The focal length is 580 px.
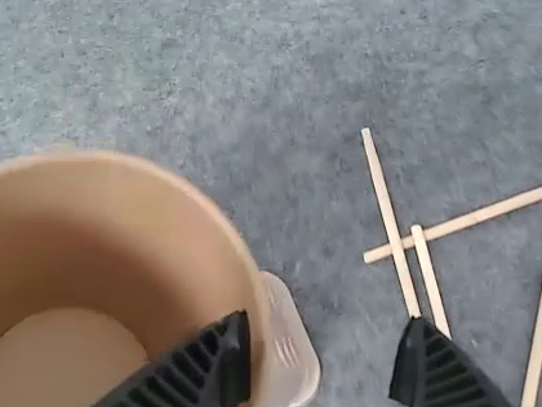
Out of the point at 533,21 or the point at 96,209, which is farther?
the point at 533,21

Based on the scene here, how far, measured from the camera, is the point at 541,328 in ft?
0.89

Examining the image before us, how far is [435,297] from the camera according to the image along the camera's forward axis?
0.29m

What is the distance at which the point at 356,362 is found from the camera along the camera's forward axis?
292 mm

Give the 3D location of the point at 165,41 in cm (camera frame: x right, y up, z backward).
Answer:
(-6.4, 9.9, -36.8)

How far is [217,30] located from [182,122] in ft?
0.20

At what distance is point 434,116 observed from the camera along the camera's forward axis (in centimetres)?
31.5

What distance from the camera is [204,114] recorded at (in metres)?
0.35

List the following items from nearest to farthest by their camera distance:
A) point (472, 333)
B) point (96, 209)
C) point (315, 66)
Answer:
point (96, 209), point (472, 333), point (315, 66)

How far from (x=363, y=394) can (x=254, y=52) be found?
0.20 meters

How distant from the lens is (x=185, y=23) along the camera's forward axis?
0.37m

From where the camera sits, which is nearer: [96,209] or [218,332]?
[218,332]

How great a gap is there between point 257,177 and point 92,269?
0.15 meters

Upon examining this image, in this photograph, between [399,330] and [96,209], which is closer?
[96,209]

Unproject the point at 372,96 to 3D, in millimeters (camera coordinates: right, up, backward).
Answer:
(57, 60, -326)

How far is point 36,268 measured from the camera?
0.595 ft

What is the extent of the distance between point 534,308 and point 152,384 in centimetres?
23.0

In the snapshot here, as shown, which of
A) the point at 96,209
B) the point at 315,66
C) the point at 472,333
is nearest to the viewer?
the point at 96,209

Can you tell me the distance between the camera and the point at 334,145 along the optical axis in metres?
0.32

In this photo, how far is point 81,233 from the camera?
0.17 metres

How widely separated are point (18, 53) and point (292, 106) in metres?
0.19

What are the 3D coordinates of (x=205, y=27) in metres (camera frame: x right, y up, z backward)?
(-0.039, 0.106, -0.364)

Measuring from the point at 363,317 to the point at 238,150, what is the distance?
0.389 feet
